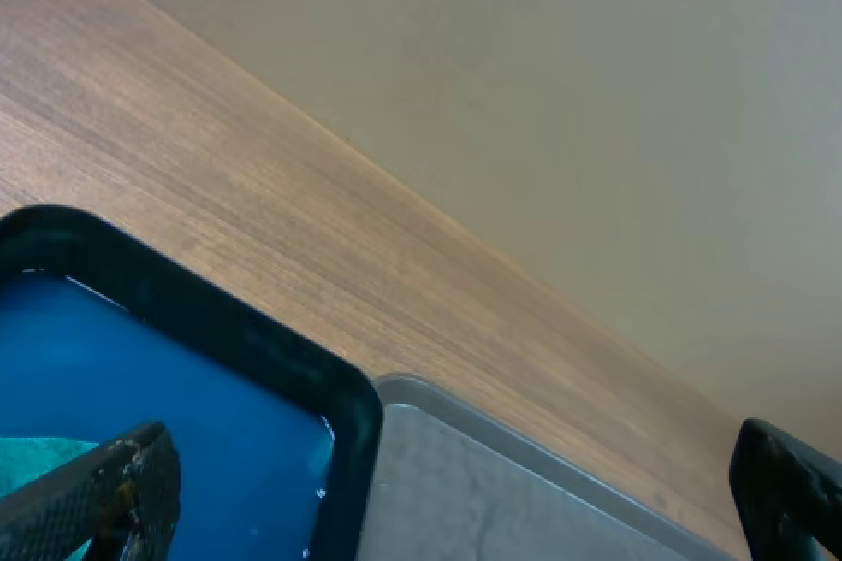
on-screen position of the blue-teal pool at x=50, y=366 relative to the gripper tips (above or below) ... above
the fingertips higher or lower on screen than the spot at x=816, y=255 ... lower
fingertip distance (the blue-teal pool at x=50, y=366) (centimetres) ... 22
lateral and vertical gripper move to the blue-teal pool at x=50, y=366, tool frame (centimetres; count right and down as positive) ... (-17, 7)
